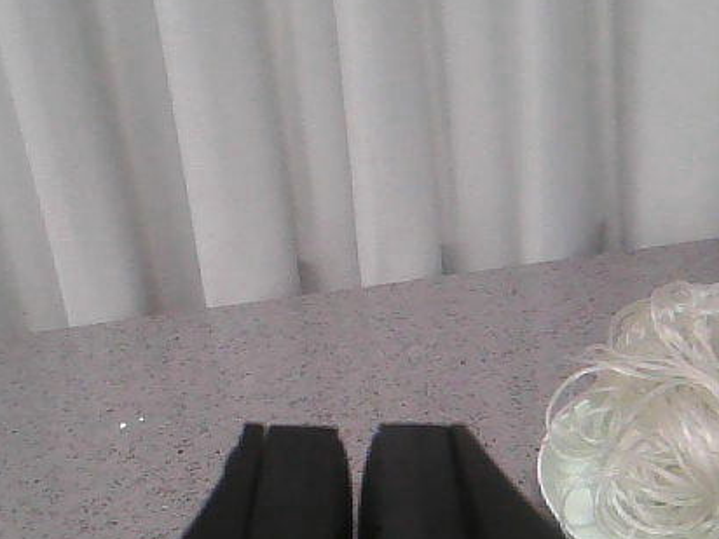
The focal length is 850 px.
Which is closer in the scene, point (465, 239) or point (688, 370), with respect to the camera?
point (688, 370)

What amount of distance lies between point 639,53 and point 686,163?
9.7 centimetres

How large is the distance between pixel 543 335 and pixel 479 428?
0.403 feet

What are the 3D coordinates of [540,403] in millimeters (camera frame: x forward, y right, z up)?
(499, 106, -79)

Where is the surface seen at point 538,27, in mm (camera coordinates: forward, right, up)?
(647, 134, 182)

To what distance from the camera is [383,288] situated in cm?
70.2

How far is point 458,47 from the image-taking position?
2.254ft

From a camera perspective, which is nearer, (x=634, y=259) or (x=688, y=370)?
(x=688, y=370)

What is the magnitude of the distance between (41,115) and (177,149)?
4.07 inches

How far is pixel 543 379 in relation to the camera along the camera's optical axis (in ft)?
1.723

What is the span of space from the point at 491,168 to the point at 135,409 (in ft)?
1.139

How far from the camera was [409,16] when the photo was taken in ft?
2.170

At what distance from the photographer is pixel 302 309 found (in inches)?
26.80

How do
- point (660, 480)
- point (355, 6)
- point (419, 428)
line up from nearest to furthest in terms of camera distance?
point (419, 428) < point (660, 480) < point (355, 6)

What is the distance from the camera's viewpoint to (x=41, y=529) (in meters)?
0.444

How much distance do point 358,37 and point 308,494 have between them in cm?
57.9

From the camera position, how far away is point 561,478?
40.8 centimetres

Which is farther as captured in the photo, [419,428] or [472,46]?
[472,46]

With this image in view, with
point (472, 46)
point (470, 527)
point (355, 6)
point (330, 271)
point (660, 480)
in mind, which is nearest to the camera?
point (470, 527)

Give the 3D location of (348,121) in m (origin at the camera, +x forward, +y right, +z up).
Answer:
(0.668, -0.009, 0.115)

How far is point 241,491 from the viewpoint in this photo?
95 mm

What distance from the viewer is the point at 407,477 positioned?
0.335 ft

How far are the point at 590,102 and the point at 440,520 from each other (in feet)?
2.151
